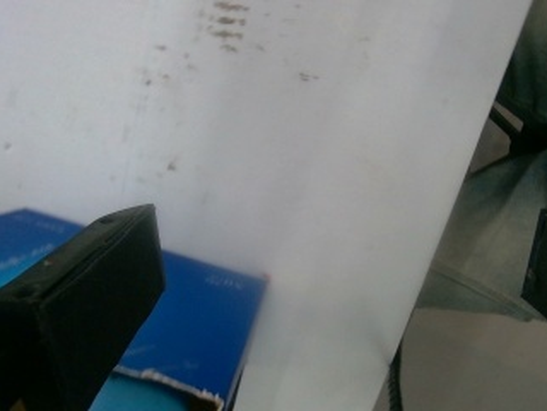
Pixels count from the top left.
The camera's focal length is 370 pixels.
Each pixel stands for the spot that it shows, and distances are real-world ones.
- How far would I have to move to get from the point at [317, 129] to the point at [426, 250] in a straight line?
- roughly 15.0 cm
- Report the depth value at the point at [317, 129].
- roughly 32.2 cm
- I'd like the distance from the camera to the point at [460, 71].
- roughly 29.8 cm
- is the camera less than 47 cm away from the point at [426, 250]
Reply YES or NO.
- YES
